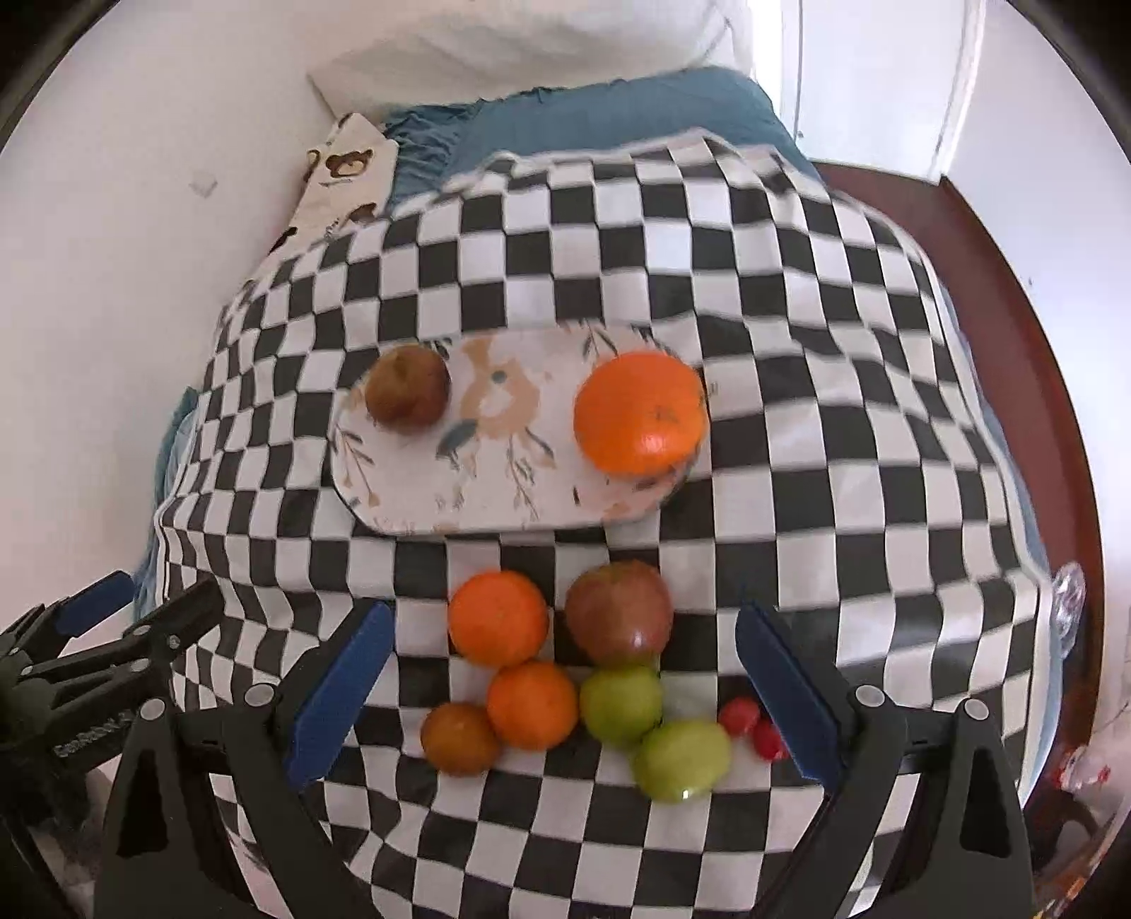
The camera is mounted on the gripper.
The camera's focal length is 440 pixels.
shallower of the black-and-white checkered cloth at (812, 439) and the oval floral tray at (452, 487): black-and-white checkered cloth
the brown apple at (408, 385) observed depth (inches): 11.1
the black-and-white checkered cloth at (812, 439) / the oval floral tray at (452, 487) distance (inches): 9.9
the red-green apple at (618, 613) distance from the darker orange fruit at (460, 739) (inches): 5.2
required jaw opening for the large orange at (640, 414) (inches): 3.1
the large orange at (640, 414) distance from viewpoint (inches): 9.5
